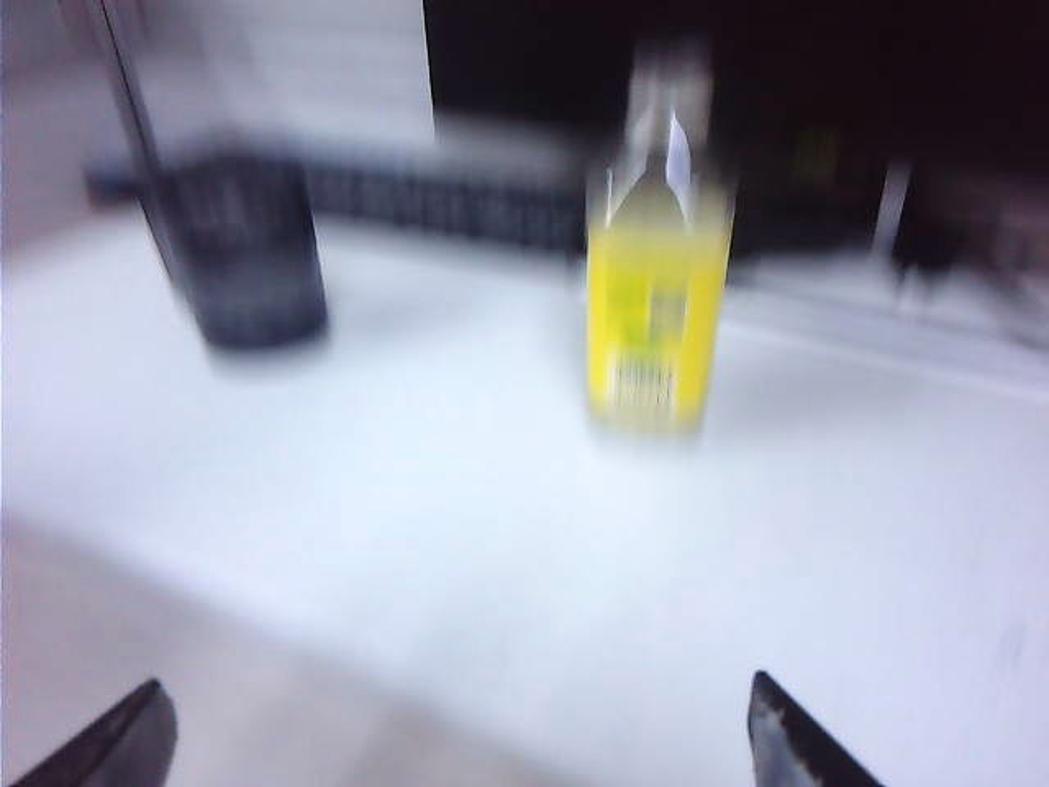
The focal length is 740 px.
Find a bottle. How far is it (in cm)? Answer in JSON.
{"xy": [661, 204], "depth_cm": 28.6}
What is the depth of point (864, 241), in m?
0.512
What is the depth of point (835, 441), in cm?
35.7
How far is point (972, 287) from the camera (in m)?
0.488
